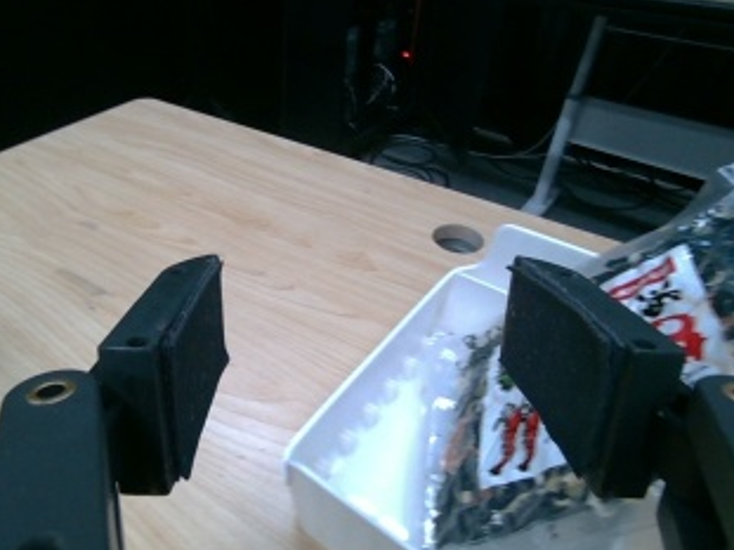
camera-to-point (298,57) minus camera-to-bag at (728,284)? Answer in centimetres. Roughly is fine.

About 140 centimeters.

Is point (112,395) at less than 3 centimeters from the camera? (Y/N)

N.

depth check: point (494,168) vs point (128,423), which is farther

Point (494,168).

Tell me the distance from the viewpoint to point (553,15). Answer in centimetres. Roughly is fine.

About 174 centimeters.

